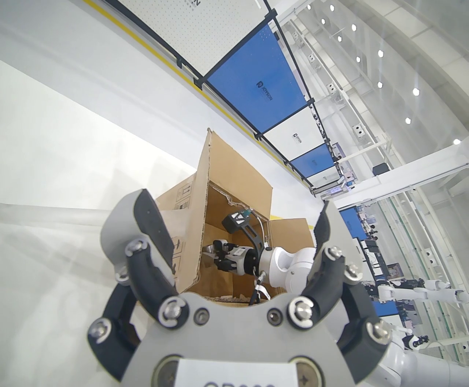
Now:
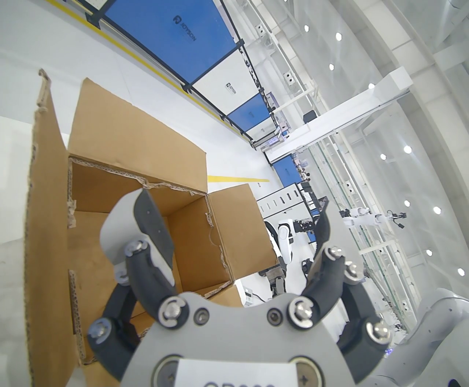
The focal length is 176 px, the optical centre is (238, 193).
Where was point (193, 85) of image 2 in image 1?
[264, 134]
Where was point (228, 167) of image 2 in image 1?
[284, 209]
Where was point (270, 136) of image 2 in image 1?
[332, 184]
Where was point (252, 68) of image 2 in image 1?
[320, 121]
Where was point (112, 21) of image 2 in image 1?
[211, 84]
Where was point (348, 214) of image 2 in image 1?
[422, 285]
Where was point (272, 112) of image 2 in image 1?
[336, 161]
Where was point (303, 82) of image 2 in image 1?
[375, 134]
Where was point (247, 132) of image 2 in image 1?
[308, 178]
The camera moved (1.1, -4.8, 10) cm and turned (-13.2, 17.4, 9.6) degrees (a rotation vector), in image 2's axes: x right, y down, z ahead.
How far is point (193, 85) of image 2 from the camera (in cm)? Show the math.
Match in image 1: (264, 134)
Lens distortion: small
Corrected for the turn = (264, 134) rotated by (13.2, -17.4, -9.6) degrees = (195, 84)
Shift in x = 195 - 193 = 2 px, too small to triangulate
Depth ≈ 276.3 cm
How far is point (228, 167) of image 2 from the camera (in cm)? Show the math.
Match in image 1: (284, 209)
Lens distortion: small
Corrected for the turn = (284, 209) rotated by (13.2, -17.4, -9.6) degrees = (228, 165)
Shift in y = 165 - 167 = -2 px, too small to triangulate
Depth ≈ 309.0 cm
